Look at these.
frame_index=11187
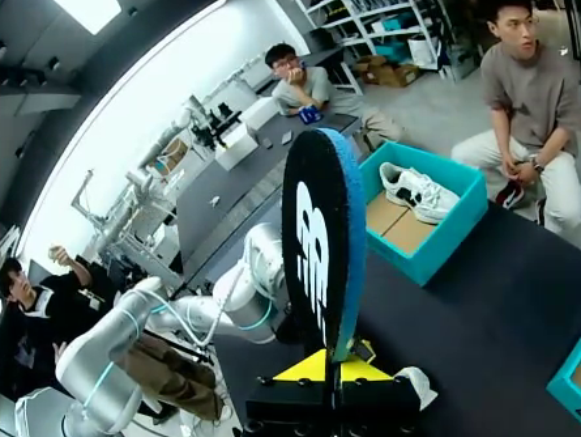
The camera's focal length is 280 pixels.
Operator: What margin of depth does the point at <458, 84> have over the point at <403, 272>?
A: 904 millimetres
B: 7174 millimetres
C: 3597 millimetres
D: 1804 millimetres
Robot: D
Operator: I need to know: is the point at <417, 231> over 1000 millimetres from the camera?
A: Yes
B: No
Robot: B
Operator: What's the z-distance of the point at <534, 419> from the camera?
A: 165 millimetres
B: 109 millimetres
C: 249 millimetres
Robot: C
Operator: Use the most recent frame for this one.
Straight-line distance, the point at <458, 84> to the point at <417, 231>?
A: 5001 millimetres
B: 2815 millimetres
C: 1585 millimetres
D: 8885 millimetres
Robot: B
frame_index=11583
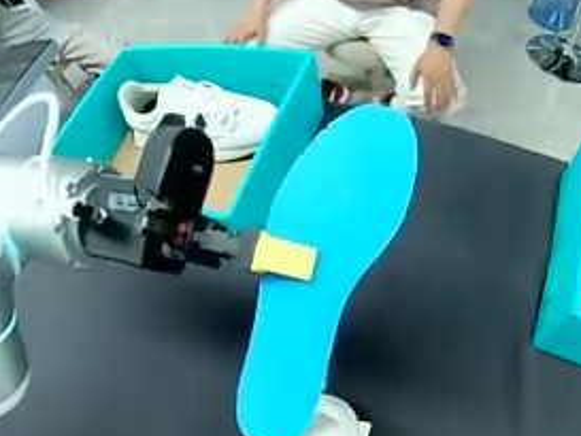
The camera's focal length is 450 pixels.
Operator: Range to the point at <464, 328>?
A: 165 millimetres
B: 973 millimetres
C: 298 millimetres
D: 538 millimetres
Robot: D
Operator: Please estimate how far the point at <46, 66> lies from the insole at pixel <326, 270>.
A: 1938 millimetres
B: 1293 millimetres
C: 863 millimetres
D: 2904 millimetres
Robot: B
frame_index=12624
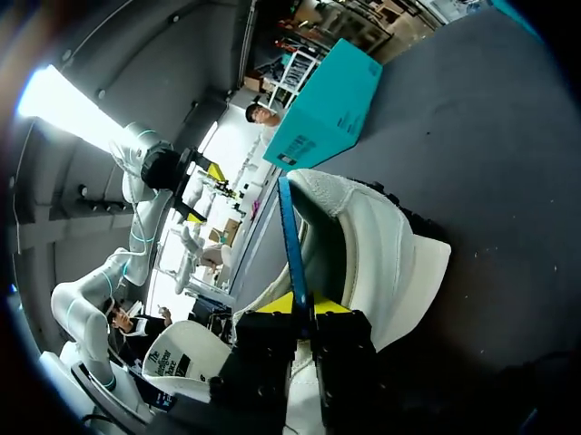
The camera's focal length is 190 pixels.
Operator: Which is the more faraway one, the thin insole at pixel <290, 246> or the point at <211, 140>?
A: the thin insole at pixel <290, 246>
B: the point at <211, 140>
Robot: B
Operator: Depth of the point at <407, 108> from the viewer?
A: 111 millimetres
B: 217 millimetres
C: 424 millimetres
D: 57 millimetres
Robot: B
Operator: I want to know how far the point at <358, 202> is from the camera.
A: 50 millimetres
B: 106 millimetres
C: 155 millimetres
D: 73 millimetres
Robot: B
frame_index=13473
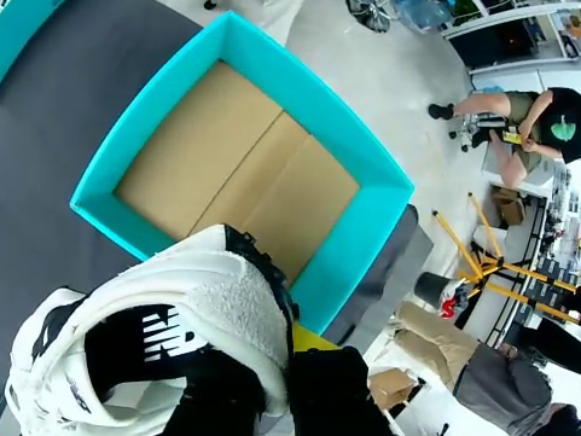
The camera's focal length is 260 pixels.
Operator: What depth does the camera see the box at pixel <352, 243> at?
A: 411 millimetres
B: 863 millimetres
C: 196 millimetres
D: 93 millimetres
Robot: A
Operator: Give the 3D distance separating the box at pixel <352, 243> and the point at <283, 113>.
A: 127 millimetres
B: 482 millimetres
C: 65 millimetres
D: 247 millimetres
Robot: D
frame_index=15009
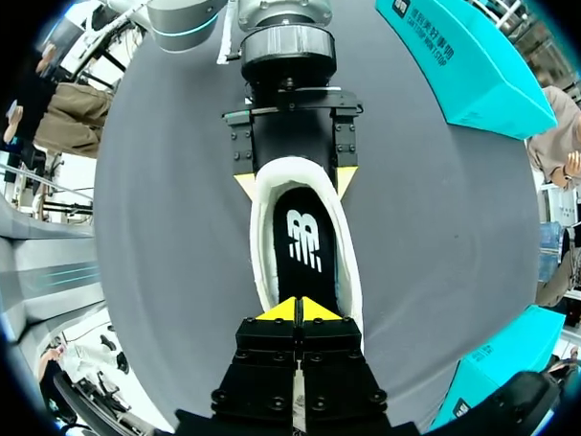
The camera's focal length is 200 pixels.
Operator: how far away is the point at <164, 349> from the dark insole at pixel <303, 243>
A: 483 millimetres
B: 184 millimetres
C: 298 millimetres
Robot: C
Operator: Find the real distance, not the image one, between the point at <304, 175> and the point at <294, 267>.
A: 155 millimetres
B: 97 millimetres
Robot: B
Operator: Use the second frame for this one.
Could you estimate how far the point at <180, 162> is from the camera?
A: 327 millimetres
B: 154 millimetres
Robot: A
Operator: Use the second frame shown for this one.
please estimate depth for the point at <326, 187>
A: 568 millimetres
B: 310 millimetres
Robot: B
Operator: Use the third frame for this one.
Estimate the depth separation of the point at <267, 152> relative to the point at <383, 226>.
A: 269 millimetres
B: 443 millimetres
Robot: B
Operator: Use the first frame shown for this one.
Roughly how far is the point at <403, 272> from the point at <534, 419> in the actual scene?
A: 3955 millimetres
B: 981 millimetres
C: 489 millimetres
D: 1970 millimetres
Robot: C
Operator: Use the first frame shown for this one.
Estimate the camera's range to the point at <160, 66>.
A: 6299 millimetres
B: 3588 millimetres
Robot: B
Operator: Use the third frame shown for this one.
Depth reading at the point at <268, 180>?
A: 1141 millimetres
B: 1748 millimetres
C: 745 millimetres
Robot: B
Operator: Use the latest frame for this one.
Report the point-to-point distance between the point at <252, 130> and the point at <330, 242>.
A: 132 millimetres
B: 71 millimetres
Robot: A
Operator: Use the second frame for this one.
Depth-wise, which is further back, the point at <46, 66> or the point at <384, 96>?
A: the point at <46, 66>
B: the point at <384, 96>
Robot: B
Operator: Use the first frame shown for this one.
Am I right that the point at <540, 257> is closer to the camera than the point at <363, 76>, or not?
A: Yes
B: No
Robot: A
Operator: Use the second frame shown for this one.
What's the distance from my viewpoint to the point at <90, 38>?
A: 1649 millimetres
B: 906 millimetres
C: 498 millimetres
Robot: A
